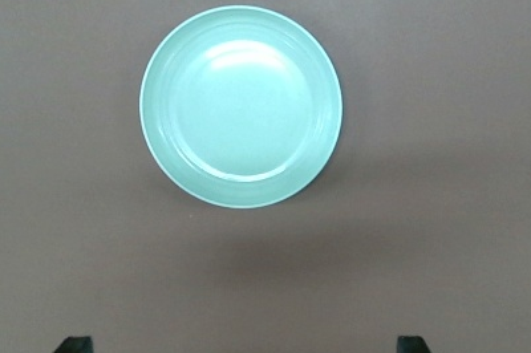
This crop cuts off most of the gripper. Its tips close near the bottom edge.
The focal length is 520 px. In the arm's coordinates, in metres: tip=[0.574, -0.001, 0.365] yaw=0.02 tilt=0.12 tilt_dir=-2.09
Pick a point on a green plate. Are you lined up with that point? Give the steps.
Green plate: at (240, 100)
Spot straight below the gripper: (290, 146)
Gap right in the image ≈ -0.049 m
Gap up in the image ≈ 0.048 m
Image right, in the arm's axes = (cos(yaw), sin(yaw)) = (cos(0.02), sin(0.02)) = (1.000, 0.020)
Image up, in the arm's axes = (-sin(yaw), cos(yaw)) = (-0.020, 1.000)
Move = gap right × image right + gap up × image up = -0.049 × (1.000, 0.020) + 0.048 × (-0.020, 1.000) = (-0.050, 0.047) m
New position = tip + move = (0.574, -0.001) + (-0.050, 0.047) = (0.524, 0.046) m
Distance to move = √((-0.050)² + 0.047²) = 0.069 m
Lined up (within 0.02 m)? 0.069 ≥ 0.02, so no
